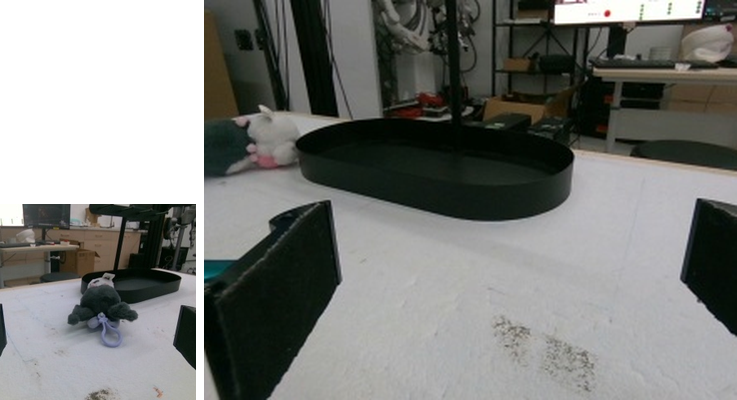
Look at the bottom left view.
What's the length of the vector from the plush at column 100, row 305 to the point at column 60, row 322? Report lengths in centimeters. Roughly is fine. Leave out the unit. 7
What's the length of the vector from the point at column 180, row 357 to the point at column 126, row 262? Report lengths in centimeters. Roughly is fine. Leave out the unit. 338
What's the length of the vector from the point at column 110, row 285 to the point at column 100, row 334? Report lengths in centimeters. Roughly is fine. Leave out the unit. 10
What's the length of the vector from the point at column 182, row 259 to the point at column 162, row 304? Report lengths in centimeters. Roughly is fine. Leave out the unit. 393
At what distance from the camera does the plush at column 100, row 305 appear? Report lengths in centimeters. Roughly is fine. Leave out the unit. 26
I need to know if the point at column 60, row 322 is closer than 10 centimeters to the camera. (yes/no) no
